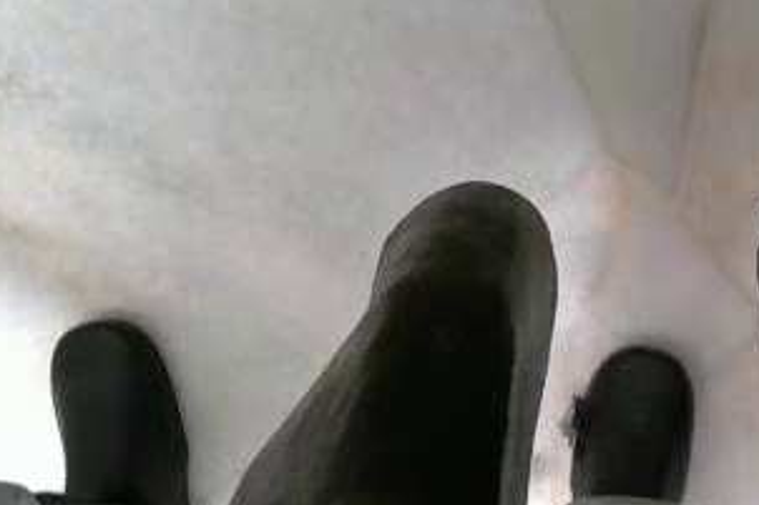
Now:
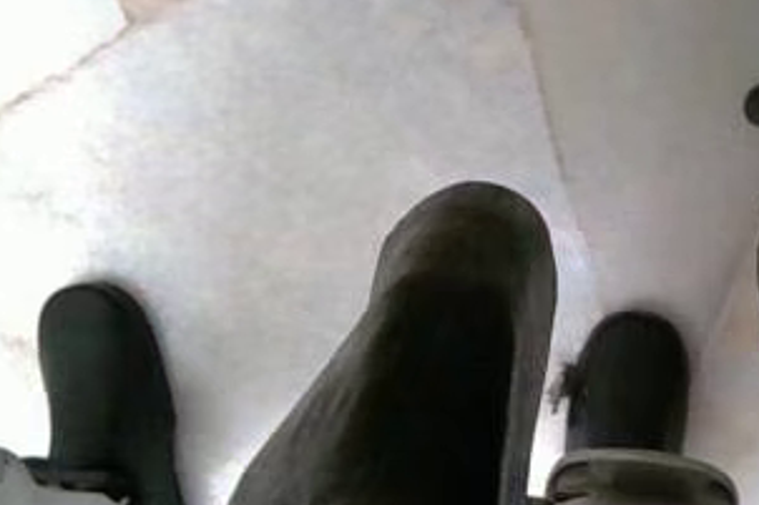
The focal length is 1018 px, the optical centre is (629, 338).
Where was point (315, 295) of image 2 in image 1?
[299, 123]
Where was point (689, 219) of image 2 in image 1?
out of view
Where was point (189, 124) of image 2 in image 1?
out of view
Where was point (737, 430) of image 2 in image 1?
[740, 181]
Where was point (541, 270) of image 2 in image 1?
on the gripper
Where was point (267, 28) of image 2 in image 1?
out of view
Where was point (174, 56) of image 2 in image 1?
out of view
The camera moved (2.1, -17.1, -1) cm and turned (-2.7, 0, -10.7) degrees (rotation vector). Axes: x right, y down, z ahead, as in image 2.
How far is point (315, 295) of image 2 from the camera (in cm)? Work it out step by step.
Same point in image 1: (299, 123)
Lens distortion: small
Corrected for the turn = (299, 123) rotated by (2.7, 0, 10.7) degrees = (346, 14)
Disparity in y = 14 - 295 = -281 px
Pixels from centre = 14 - 338 = -324 px
Depth = (focal length * move down - pixels from centre * move ahead) / disparity = (1018 * (-17.1) - (-324) * (-1)) / (-281) = (-17407.8 - 324) / (-281) = -17731.8 / (-281) = 63.1 cm
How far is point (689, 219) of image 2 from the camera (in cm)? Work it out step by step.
Same point in image 1: out of view, so can't triangulate
Depth ~ 62.2 cm
